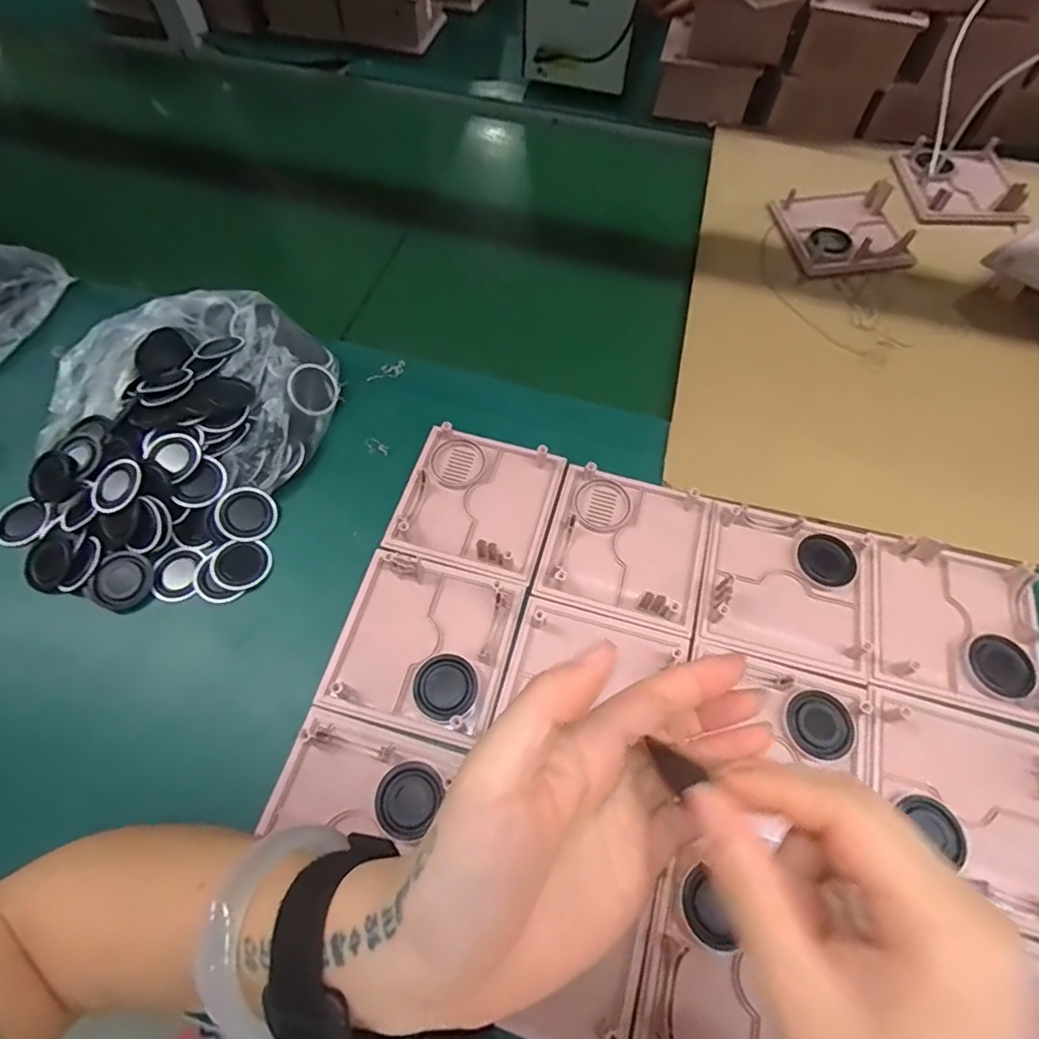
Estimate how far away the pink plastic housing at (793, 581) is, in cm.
37.0
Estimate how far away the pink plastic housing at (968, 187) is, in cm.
56.4
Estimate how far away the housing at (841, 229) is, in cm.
53.8
